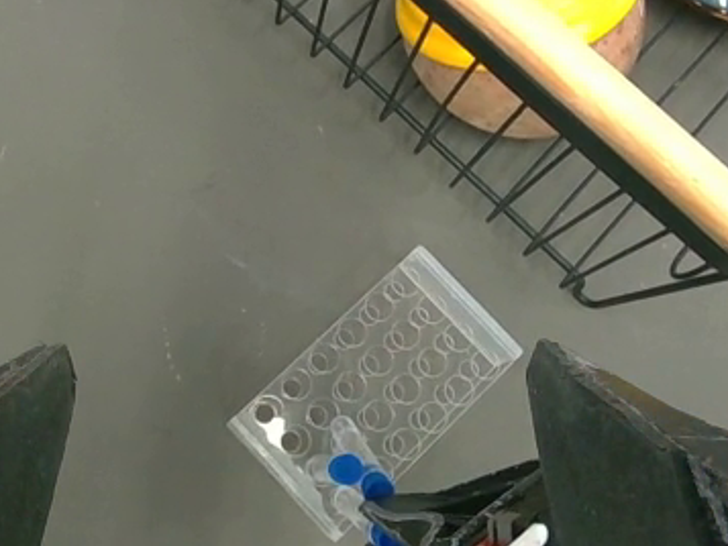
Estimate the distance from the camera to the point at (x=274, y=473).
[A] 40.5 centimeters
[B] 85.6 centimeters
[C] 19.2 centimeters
[A] 40.5 centimeters
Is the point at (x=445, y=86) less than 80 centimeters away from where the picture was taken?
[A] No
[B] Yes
[B] Yes
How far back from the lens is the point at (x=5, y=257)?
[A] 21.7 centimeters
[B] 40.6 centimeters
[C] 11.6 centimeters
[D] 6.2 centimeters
[B] 40.6 centimeters
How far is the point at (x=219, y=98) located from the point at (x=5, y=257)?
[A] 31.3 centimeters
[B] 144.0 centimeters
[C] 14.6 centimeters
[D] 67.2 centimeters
[C] 14.6 centimeters
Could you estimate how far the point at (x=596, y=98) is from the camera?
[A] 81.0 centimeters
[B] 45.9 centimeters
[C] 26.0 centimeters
[C] 26.0 centimeters
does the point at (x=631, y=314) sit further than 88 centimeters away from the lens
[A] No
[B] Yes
[A] No
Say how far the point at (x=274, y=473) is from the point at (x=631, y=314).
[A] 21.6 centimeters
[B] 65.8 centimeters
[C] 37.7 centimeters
[A] 21.6 centimeters
